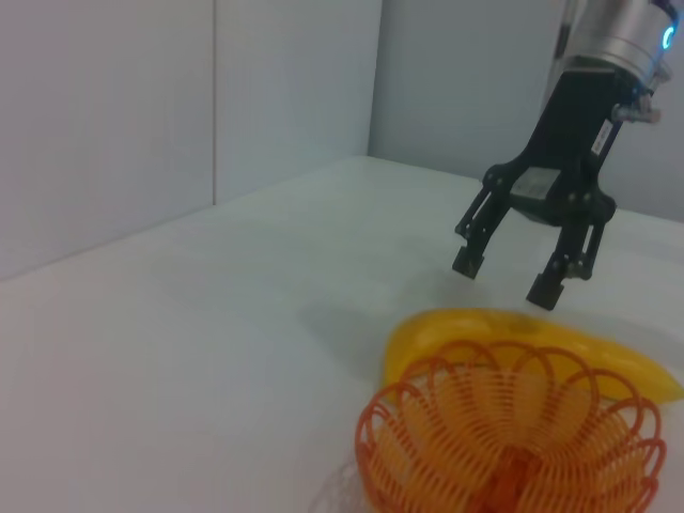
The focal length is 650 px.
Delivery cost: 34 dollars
Operator: please estimate depth for the spot at (400, 139)
Answer in cm. Leave out the unit.
Robot: 105.2
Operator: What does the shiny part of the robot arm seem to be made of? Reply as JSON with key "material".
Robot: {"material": "metal"}
Operator: The banana seen at (470, 324) is how far from the camera? Answer in cm. Leave out the unit.
Robot: 46.3
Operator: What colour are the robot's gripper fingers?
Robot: Black.
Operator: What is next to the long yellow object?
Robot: An orange woven basket is next to the long yellow object.
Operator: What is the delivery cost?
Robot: The delivery cost is 34 dollars.
Operator: If I'm looking through this camera, how far away is the spot at (184, 259)? Answer in cm. Leave out the unit.
Robot: 61.5
Operator: Give me the range from the camera to the spot at (110, 90). Answer in cm. Leave out the unit.
Robot: 58.9
